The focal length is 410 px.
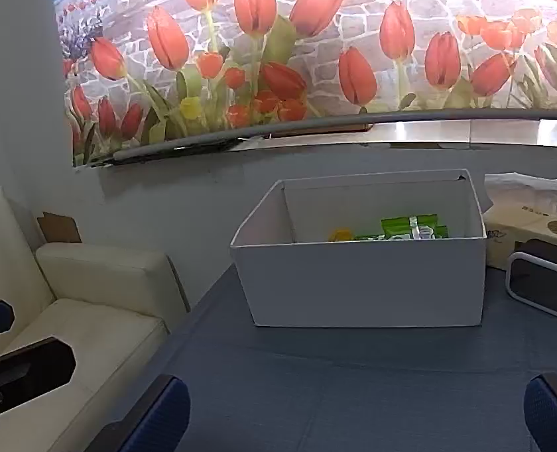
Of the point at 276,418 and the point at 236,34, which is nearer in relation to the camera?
the point at 276,418

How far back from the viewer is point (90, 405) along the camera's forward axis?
2.664ft

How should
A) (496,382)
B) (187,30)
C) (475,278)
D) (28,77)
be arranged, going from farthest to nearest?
(28,77) → (187,30) → (475,278) → (496,382)

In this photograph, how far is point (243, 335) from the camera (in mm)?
506

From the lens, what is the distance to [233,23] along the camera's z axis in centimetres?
66.8

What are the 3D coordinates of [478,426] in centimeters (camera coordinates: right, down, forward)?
(17.7, 18.3, 30.5)

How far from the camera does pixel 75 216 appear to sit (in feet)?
4.001

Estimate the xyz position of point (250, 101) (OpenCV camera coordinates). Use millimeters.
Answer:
(-57, -229, 732)

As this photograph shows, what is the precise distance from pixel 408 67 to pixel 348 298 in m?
0.395

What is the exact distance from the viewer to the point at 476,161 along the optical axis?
2.061 feet

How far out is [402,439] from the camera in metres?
0.319

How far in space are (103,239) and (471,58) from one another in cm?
109.4

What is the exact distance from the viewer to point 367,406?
36.4 centimetres

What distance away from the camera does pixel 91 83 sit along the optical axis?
2.755 ft

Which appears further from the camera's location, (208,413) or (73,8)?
(73,8)

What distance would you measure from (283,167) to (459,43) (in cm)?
40.6

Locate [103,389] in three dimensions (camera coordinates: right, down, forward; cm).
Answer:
(-43.2, 37.1, 85.6)

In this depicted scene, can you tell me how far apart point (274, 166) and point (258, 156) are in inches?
1.50

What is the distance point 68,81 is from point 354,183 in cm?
76.5

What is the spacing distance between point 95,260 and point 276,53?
803 mm

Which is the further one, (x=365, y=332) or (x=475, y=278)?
(x=365, y=332)

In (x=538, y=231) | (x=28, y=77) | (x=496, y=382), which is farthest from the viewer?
(x=28, y=77)

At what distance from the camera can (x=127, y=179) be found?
3.342 ft
